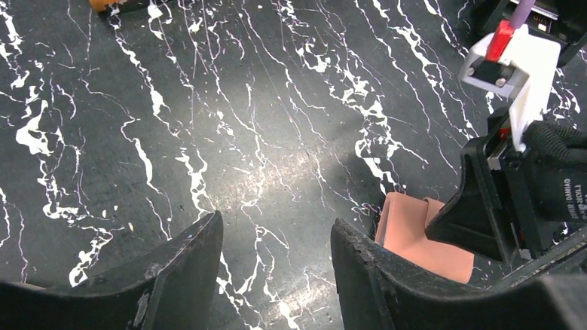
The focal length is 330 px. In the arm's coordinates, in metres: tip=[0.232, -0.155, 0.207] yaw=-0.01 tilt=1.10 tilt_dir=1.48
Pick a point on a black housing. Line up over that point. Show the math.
Black housing: pixel (572, 192)
Going straight down, the gripper lands at: (246, 240)
Error right in the image: about 0.190 m
Error up in the image: about 0.024 m
Image right, in the arm's axes = (cos(yaw), sin(yaw)) = (cos(-0.01), sin(-0.01)) = (1.000, -0.010)
Image up, in the arm's axes = (-sin(yaw), cos(yaw)) = (0.010, 1.000)
Move = error right * image right + error up * image up = 0.190 * (1.000, -0.010) + 0.024 * (0.010, 1.000) = (0.190, 0.022) m
Goal = tip + move = (0.232, -0.155) + (0.190, 0.022) = (0.422, -0.133) m
Length of the move = sqrt(0.190^2 + 0.022^2) = 0.191 m
Lined up before moving (within 0.02 m)? 0.191 >= 0.02, so no
